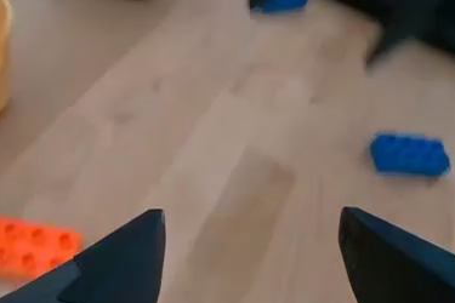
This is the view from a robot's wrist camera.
Input: If the blue block at (288, 0) were nudged slightly to the right in the image, would the gap between it and the blue studded plastic brick at (409, 154) in the photo shrink?
Output: yes
Input: Two claims: the blue block at (288, 0) is to the left of the blue studded plastic brick at (409, 154), or the blue block at (288, 0) is to the right of the blue studded plastic brick at (409, 154), from the camera's view. Which direction appears in the true claim: left or right?
Output: left
